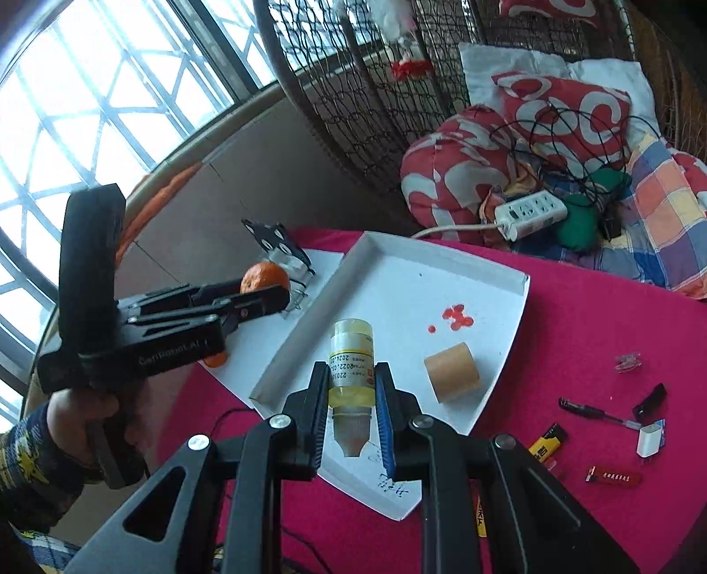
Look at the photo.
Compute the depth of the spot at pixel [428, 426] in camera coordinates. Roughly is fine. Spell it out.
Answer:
Seven centimetres.
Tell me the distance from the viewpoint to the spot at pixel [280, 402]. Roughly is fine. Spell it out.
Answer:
Thirty-six centimetres.
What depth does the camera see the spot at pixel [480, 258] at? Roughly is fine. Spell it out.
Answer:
Thirty-one centimetres.
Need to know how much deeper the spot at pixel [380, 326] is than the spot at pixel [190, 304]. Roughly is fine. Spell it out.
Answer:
Eighteen centimetres.
